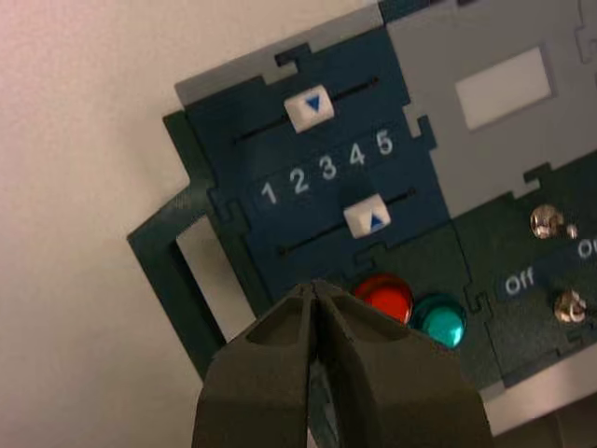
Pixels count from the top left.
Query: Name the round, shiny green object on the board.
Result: a green button
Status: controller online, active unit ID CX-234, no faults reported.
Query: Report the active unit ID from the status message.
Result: CX-234
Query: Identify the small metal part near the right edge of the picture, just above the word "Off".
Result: a metal toggle switch
Query: what depth is the bottom slider at <366, 216> at
I need it in mm. A rough figure will do. Say it as you would aloud.
Result: One hundred eighty-five millimetres
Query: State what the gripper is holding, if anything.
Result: The gripper isn't visibly holding anything.
